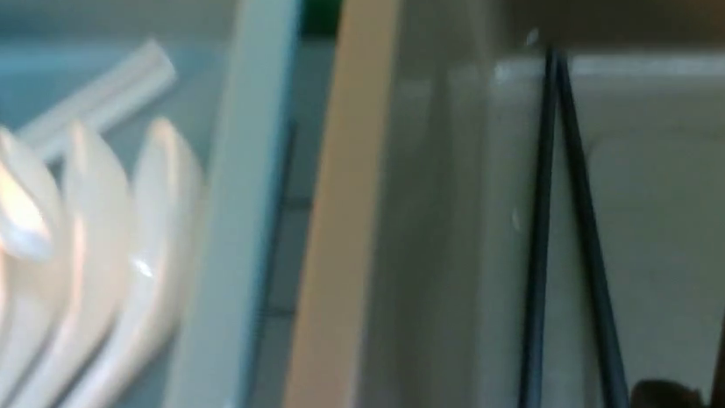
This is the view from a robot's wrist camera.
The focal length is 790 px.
From the lens, the point at column 470, row 118 is about 9.0 inches away.
In this image, the depth of the point at column 704, row 272 is roughly 8.7 inches.
From where the picture was taken, the point at column 108, row 297 is about 9.4 inches away.
